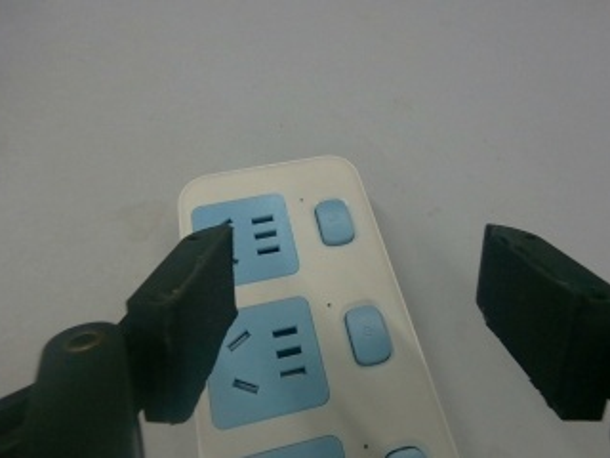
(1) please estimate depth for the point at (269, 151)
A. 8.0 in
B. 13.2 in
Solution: A
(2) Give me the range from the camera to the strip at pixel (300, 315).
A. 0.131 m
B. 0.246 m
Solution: A
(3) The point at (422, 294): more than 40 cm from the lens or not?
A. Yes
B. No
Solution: B
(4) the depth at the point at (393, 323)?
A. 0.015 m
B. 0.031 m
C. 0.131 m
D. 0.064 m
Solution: C
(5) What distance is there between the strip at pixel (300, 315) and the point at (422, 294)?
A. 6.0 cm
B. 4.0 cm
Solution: A
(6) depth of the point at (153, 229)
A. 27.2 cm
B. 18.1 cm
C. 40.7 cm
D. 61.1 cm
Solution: B
